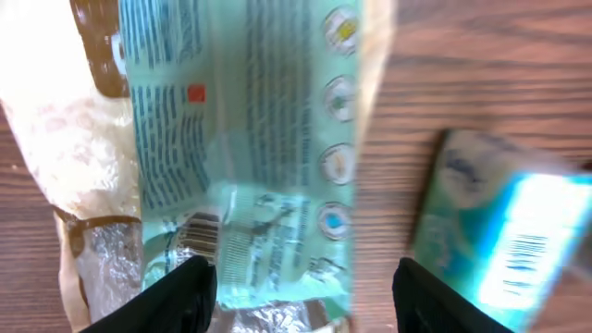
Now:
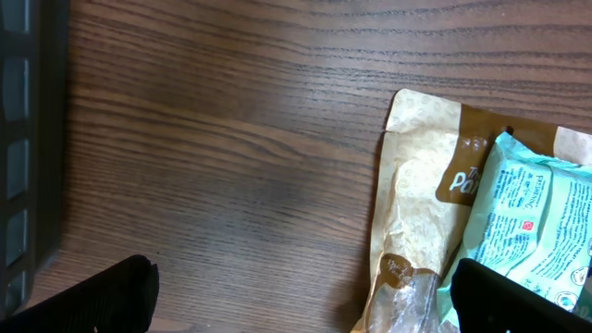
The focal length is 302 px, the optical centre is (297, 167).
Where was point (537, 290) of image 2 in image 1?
[283, 211]
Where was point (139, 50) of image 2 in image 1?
out of view
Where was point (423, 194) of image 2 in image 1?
[64, 92]
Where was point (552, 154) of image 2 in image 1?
out of view
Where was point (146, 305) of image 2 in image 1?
on the gripper
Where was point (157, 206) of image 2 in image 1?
out of view
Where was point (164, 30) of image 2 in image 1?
out of view
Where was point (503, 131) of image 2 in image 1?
out of view
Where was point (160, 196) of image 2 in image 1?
out of view
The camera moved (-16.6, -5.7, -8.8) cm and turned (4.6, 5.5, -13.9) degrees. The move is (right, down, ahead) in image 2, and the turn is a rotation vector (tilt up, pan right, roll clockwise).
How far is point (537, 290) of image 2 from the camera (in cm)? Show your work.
Match in image 1: (283, 211)
Lens distortion: small
With the camera's turn undone = (283, 211) rotated by (-4.6, -5.5, 13.9) degrees = (240, 228)
Disparity in x = 240 - 537 = -297 px
Pixels from centre = 240 - 297 = -57 px
Depth = (focal length * move right - pixels from centre * move ahead) / disparity = (302 * (-16.6) - (-57) * (-8.8)) / (-297) = (-5013.2 - 501.6) / (-297) = -5514.8 / (-297) = 18.6 cm
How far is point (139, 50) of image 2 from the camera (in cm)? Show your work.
Match in image 1: out of view, so can't triangulate
Estimated depth ~ 17.2 cm
